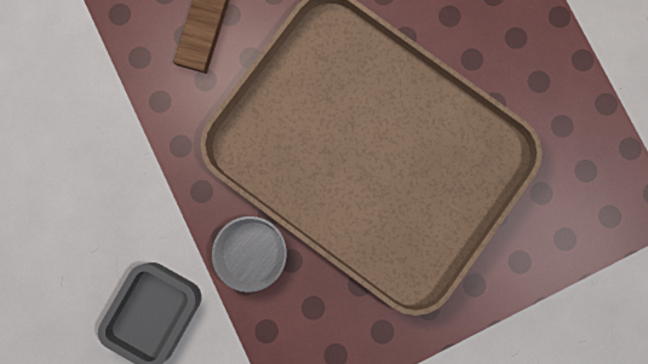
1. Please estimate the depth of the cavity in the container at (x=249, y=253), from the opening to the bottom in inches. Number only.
1.0
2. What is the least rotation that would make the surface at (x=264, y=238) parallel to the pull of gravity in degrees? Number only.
90
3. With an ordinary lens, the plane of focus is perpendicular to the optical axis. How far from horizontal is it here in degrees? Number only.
4
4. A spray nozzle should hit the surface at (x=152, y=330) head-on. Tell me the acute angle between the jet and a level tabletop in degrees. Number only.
90
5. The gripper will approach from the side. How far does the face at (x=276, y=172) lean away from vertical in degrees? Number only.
90
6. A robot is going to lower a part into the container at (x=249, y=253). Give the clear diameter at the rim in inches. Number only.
2.6
